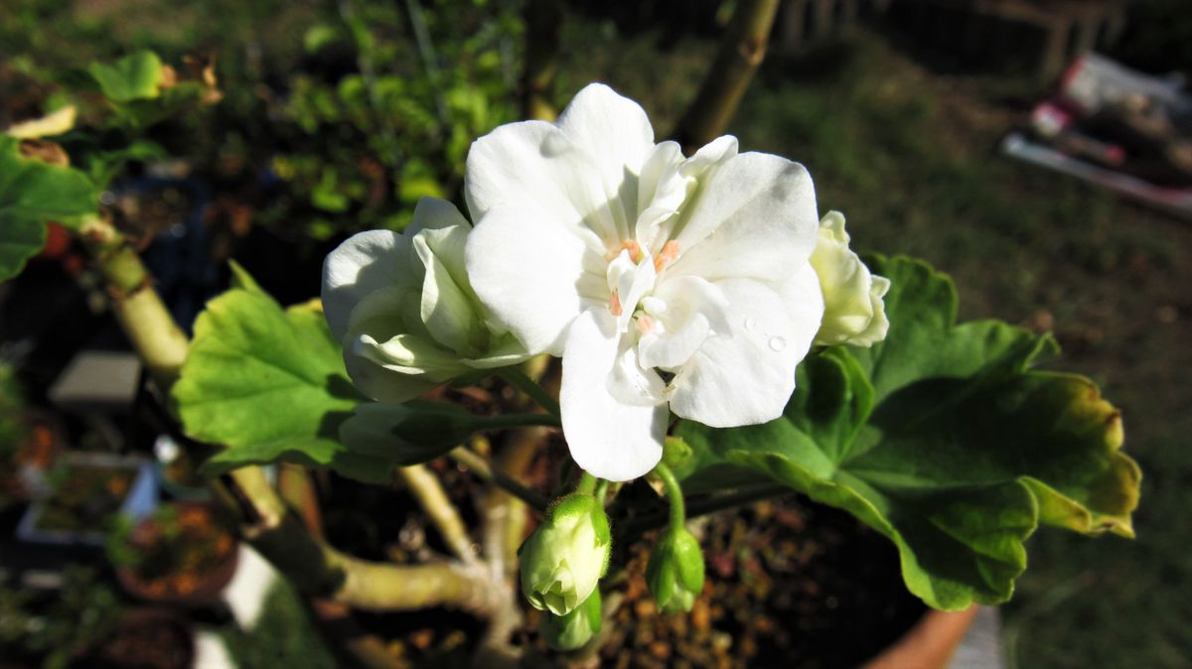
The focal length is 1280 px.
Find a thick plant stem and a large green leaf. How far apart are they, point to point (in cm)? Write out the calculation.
Thick plant stem: at (254, 484), depth ≈ 21.0 cm
Large green leaf: at (940, 443), depth ≈ 20.0 cm
Offset in the image plane ≈ 11.0 cm
Depth offset = 21.0 - 20.0 = 1.0 cm
Total distance = √(offset in the image plane² + depth offset²) = √(11.0² + 1.0²) = 11.0 cm
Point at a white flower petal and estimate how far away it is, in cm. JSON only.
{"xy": [601, 412], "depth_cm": 14.6}
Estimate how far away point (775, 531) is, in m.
0.273
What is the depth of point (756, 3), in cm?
22.8
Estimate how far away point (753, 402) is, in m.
0.145
